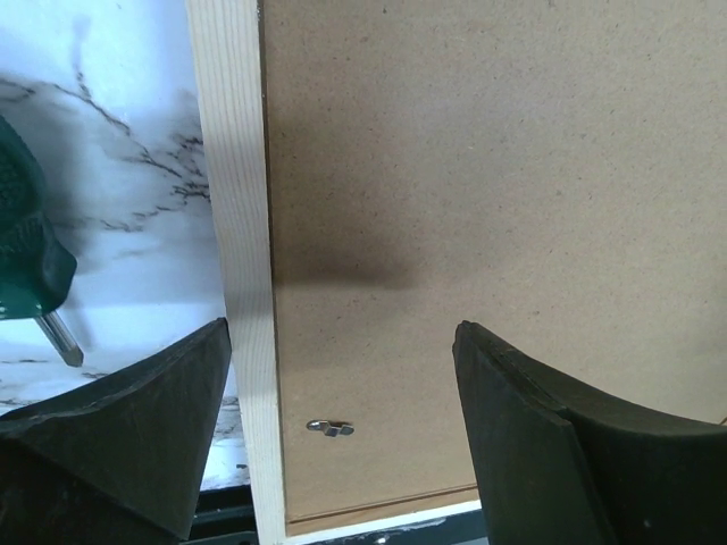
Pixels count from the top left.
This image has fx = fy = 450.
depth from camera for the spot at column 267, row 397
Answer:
17.7 centimetres
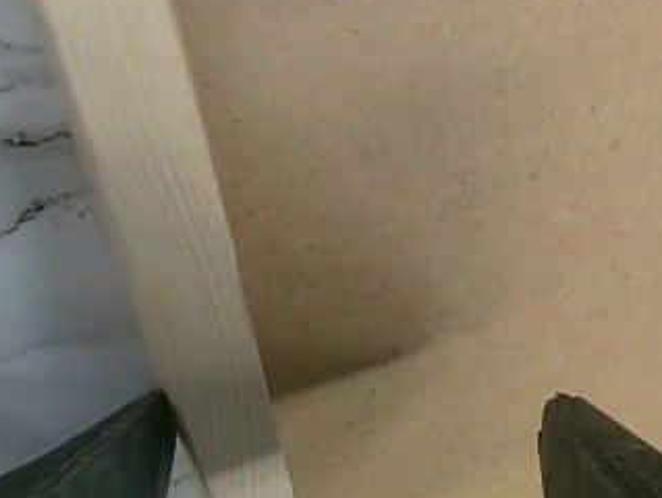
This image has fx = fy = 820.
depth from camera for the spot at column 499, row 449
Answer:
20.1 centimetres
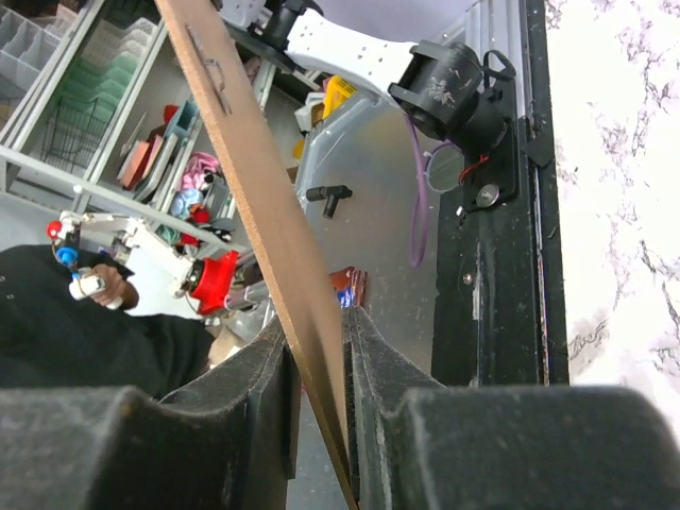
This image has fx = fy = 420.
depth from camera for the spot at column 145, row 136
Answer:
238.4 centimetres
